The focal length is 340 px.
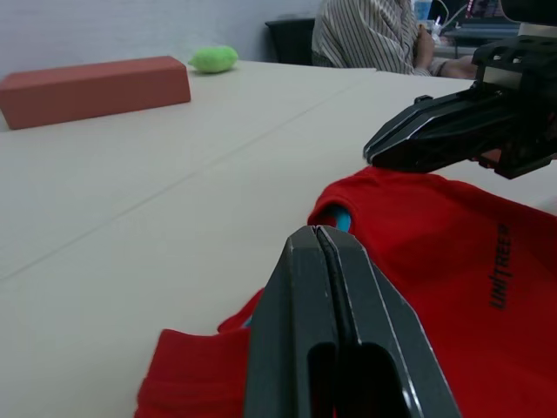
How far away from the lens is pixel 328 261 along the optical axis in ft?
0.237

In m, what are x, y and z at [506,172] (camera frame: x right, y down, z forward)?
(0.124, -0.019, 0.183)

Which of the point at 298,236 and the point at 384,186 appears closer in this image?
the point at 298,236

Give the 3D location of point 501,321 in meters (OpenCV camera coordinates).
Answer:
(0.096, 0.049, 0.144)

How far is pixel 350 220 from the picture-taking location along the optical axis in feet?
0.591

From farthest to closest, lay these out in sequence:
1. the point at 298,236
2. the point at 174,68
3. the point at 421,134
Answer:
the point at 174,68 → the point at 421,134 → the point at 298,236

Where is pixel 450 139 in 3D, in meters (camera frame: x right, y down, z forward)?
(0.079, -0.031, 0.156)

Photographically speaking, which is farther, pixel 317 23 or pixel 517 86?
pixel 317 23

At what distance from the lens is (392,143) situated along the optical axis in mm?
157

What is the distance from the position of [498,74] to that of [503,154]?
1.57 inches

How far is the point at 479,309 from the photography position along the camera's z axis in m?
0.149

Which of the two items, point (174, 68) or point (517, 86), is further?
point (174, 68)

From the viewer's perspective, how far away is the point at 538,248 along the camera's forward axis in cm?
16.9

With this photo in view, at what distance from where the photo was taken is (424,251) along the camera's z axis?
16.7 cm

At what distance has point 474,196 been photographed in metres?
0.193

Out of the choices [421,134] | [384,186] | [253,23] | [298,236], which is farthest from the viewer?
[253,23]

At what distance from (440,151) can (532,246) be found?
0.224 ft

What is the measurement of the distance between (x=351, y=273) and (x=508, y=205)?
16.1 centimetres

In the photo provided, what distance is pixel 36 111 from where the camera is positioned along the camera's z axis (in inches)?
17.37

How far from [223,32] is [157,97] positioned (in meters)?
0.365

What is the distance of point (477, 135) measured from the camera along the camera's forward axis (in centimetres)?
15.9

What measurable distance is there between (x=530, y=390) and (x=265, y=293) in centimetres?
11.9
